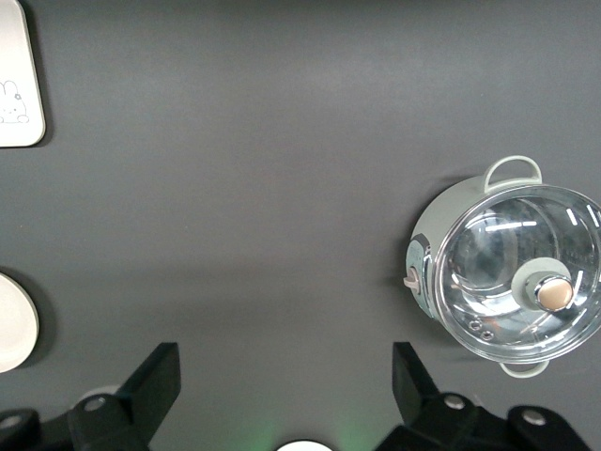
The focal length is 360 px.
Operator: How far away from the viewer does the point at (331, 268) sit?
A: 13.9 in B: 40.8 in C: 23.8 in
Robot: C
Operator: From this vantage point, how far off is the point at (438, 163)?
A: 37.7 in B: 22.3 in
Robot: B
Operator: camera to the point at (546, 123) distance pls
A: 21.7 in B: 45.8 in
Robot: A
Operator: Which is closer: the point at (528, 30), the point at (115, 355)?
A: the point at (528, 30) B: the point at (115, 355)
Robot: A
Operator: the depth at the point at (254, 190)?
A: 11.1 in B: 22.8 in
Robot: B
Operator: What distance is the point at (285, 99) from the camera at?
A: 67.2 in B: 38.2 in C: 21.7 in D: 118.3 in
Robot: C
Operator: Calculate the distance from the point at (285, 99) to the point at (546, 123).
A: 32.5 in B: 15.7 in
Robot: B
